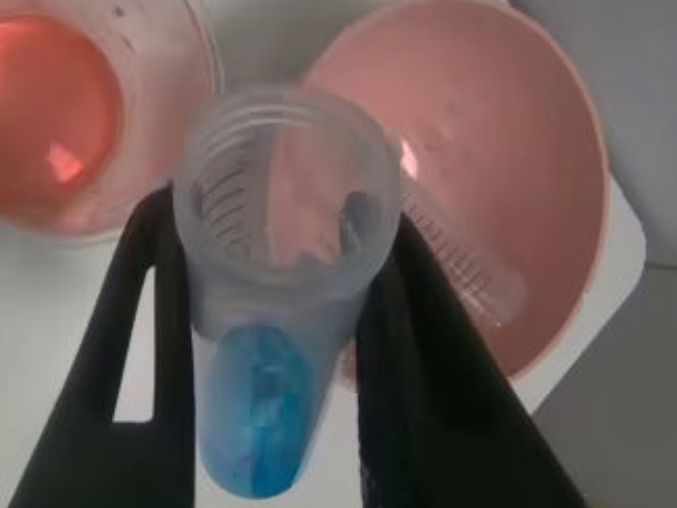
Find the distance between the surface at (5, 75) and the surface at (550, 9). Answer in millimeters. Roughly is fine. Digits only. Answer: 250
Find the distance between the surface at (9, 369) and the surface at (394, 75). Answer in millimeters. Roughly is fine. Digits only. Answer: 196
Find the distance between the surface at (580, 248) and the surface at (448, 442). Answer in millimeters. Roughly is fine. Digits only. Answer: 230
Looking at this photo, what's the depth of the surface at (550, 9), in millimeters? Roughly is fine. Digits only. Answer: 338
